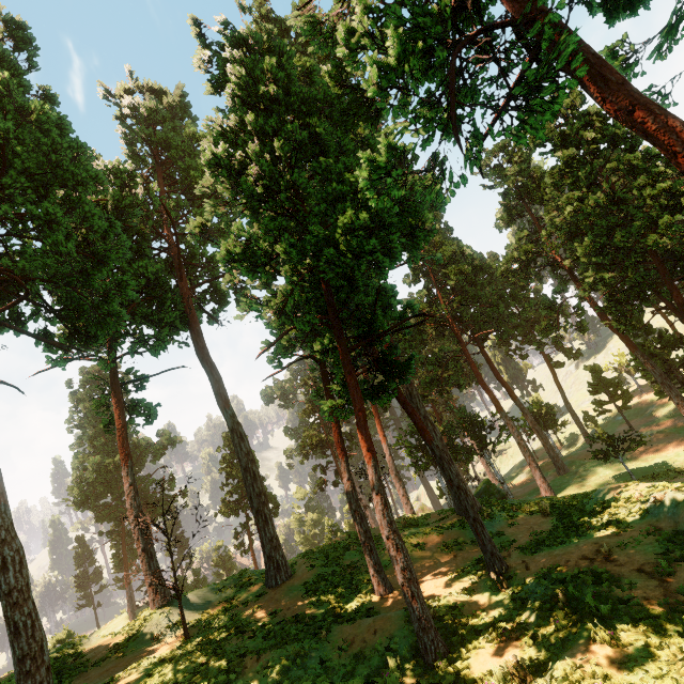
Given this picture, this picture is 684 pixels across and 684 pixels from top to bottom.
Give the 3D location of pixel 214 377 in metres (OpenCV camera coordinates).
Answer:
(-8.24, 2.31, 22.08)

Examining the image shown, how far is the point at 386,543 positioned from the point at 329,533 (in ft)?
114

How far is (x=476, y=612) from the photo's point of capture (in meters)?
12.2

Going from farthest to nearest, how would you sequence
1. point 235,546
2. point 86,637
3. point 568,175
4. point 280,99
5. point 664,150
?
point 235,546 > point 568,175 > point 86,637 > point 280,99 > point 664,150

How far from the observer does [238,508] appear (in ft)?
150

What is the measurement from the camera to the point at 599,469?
3450 centimetres

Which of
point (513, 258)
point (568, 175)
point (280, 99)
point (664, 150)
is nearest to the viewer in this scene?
point (664, 150)

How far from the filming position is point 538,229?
38.3 metres

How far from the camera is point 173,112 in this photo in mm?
31688

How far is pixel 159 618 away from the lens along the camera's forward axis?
17156 millimetres

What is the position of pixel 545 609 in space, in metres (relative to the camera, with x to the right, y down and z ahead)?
(6.15, 8.09, 10.34)

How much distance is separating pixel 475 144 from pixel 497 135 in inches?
20.3

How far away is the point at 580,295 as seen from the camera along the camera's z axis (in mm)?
32562

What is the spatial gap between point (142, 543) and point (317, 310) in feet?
52.8

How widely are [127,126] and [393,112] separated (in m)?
31.9

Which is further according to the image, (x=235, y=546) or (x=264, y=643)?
(x=235, y=546)

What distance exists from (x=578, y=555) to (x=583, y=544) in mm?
838

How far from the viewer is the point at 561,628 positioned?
9.26 metres

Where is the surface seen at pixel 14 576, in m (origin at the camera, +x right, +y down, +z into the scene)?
(-9.50, 6.80, 9.91)

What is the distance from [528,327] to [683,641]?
1744 inches

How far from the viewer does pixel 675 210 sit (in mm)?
23156

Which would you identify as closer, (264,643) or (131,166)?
(264,643)
